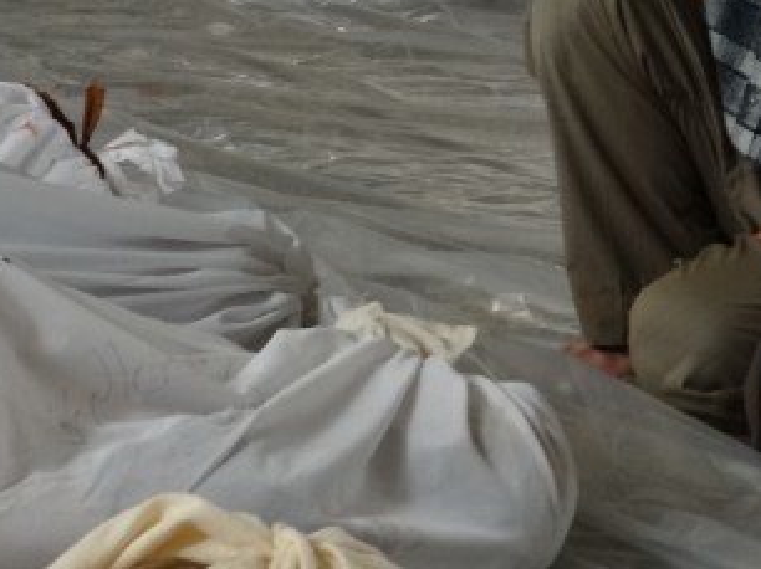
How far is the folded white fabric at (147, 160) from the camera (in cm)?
361.5
